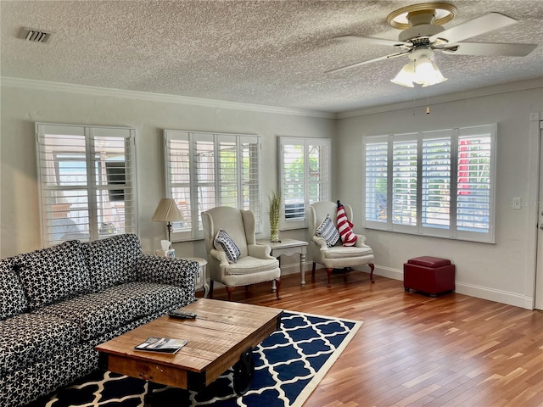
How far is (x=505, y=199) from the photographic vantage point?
4.79 meters

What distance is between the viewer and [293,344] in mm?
3699

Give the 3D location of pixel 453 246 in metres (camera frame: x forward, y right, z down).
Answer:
(5.31, 2.27, 0.53)

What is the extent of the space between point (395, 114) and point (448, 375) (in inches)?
148

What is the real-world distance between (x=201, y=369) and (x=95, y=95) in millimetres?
3456

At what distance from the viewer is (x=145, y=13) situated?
2.49 m

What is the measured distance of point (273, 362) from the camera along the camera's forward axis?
3361 mm

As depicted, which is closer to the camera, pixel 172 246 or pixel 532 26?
pixel 532 26

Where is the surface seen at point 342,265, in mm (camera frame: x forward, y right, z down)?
(5574, 927, 816)

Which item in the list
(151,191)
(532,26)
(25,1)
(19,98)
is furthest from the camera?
(151,191)

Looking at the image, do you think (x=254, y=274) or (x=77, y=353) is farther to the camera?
(x=254, y=274)

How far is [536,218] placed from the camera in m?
4.55

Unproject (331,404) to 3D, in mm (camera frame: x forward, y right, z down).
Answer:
(2750, 386, 1296)

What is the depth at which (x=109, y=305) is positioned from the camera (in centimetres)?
329

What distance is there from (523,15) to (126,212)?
4.10 m

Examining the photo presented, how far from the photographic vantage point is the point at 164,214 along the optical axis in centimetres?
470

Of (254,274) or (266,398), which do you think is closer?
(266,398)

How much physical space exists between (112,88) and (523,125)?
449cm

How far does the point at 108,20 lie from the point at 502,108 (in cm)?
421

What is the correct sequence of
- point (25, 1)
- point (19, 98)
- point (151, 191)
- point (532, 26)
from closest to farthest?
point (25, 1) < point (532, 26) < point (19, 98) < point (151, 191)

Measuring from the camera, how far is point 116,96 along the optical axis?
4.74 metres

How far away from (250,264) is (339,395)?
2222mm

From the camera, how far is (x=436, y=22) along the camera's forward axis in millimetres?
2664
